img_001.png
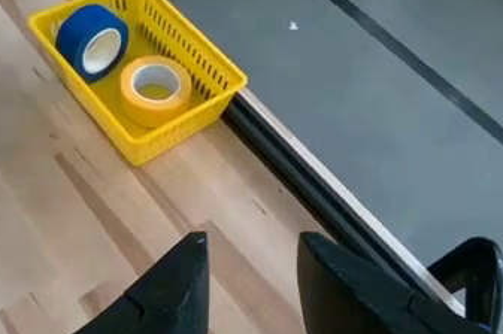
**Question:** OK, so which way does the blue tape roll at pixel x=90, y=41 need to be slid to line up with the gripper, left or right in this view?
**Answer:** right

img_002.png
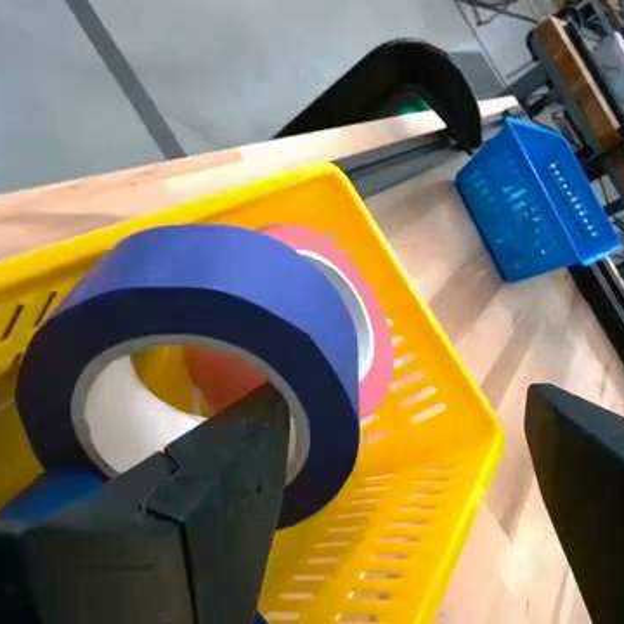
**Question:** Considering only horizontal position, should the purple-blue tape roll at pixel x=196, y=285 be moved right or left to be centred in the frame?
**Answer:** right

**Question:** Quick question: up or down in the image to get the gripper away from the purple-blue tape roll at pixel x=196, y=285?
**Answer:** down

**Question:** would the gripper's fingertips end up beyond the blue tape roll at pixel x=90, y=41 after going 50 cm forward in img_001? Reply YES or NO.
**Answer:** YES

